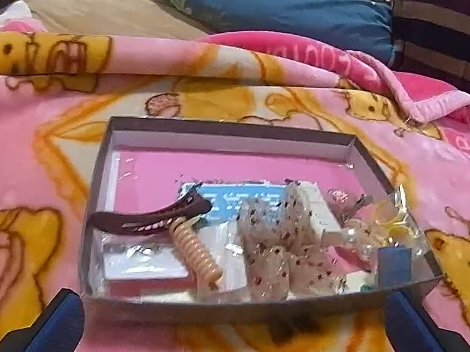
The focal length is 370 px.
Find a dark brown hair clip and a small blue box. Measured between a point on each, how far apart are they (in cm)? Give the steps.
Dark brown hair clip: at (148, 217), depth ~ 28.7 cm
Small blue box: at (396, 263), depth ~ 29.5 cm
Difference across the image ~ 21.3 cm
Depth difference = 29.5 - 28.7 = 0.8 cm
Straight-line distance = sqrt(difference across the image**2 + depth difference**2) = sqrt(21.3**2 + 0.8**2) = 21.3 cm
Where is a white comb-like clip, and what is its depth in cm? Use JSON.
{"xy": [313, 209], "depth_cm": 32.3}
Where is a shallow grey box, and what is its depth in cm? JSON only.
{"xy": [226, 130], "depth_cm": 41.7}
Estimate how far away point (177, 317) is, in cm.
24.3
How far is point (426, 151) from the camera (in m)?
0.522
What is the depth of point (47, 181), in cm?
33.8
